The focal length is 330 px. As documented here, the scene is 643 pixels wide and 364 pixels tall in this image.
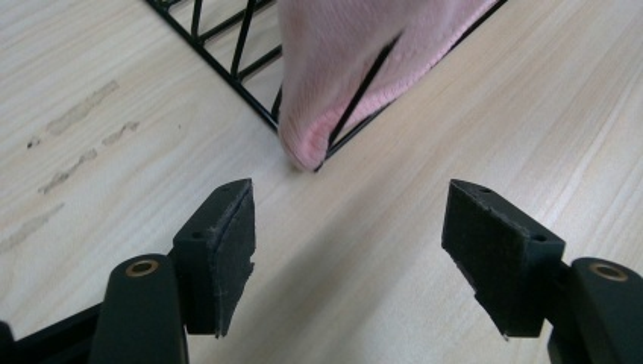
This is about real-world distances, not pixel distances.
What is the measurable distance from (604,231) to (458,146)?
83 mm

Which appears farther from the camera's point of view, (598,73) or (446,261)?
(598,73)

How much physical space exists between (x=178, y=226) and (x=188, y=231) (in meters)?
0.087

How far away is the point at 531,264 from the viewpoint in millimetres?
69

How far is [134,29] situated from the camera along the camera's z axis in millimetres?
183

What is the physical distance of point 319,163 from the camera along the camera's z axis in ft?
0.503

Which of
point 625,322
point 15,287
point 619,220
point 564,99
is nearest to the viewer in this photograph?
point 625,322

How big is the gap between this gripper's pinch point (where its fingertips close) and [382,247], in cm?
5.1

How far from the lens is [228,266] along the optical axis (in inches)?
3.03

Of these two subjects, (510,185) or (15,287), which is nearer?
(15,287)

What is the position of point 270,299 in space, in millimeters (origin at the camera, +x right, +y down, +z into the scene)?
(-22, 51, 144)

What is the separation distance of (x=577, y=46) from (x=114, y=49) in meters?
0.272

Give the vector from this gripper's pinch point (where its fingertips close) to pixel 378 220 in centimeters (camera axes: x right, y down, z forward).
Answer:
(1.8, 1.1, 4.5)

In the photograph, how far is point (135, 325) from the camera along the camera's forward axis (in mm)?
52

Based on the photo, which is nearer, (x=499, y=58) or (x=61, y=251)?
(x=61, y=251)

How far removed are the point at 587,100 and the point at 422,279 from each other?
0.147m

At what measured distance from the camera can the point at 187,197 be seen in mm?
154

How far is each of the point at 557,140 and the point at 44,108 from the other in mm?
269

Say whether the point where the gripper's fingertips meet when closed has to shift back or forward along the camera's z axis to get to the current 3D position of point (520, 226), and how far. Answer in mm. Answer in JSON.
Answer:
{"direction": "back", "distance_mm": 41}

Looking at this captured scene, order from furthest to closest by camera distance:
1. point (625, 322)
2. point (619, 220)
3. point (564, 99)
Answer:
1. point (564, 99)
2. point (619, 220)
3. point (625, 322)

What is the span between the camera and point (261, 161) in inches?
6.41

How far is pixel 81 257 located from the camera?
0.143 metres

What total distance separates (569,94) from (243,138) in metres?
0.187

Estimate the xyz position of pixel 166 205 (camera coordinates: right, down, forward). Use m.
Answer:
(-0.072, 0.011, 0.153)

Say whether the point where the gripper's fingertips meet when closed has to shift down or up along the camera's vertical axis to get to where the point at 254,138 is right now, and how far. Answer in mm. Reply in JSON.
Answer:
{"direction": "up", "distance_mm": 29}

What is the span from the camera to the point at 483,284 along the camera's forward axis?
84 mm

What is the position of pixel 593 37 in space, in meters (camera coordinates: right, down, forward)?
(0.171, -0.091, 0.205)
